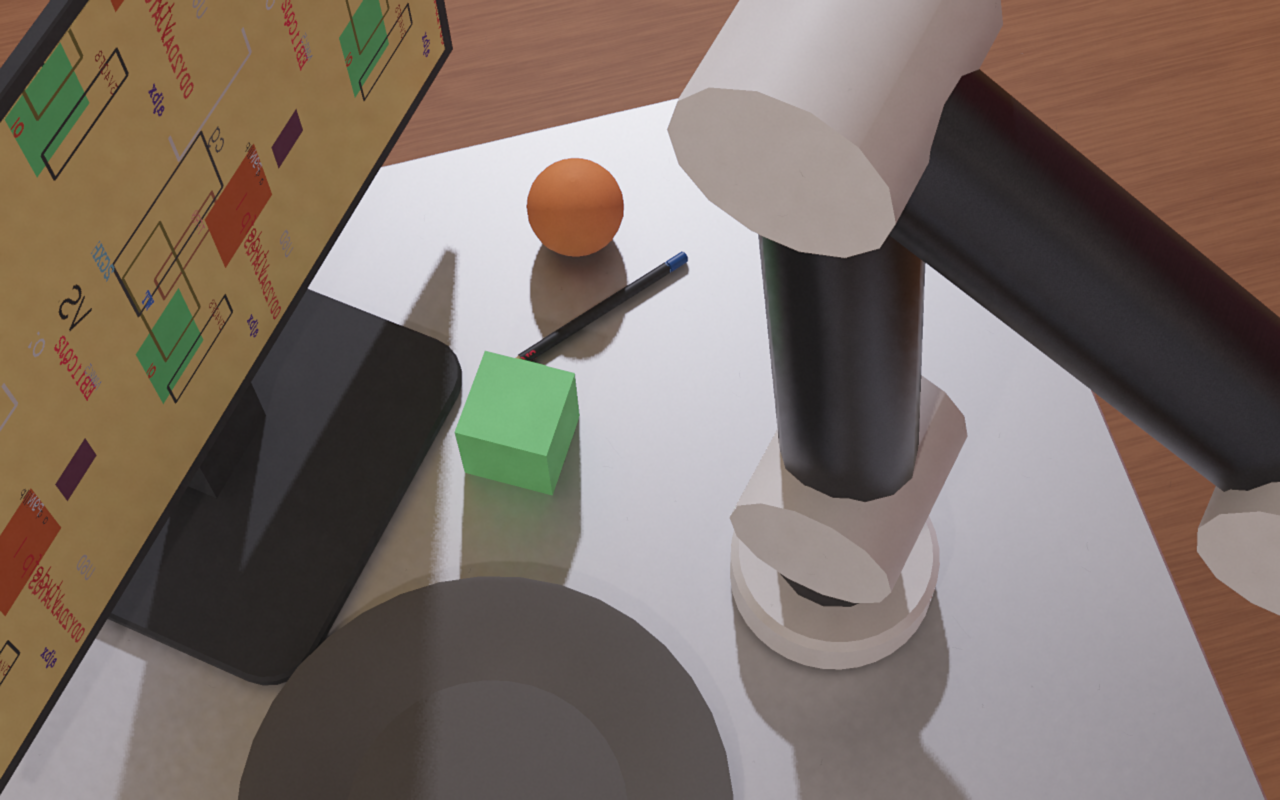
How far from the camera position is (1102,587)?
0.995m

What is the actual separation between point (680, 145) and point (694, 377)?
1.434 ft

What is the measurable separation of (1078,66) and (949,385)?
1.126m

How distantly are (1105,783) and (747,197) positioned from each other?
1.496 ft

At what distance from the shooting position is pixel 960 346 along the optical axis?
3.486 ft

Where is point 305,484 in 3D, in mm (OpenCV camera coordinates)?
(-183, 46, 1021)

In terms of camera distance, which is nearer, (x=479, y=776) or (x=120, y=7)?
(x=120, y=7)

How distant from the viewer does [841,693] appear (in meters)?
0.972

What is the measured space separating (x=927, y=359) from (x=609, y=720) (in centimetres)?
27.8

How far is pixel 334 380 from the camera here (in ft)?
3.445

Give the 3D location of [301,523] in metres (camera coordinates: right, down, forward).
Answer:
(-0.184, 0.067, 1.011)

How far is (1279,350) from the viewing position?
0.669 meters

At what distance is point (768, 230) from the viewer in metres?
0.645

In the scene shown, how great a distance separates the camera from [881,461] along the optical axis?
2.669ft

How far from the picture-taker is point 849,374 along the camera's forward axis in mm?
742

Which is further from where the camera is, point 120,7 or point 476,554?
point 476,554

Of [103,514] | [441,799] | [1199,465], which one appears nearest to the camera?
[1199,465]
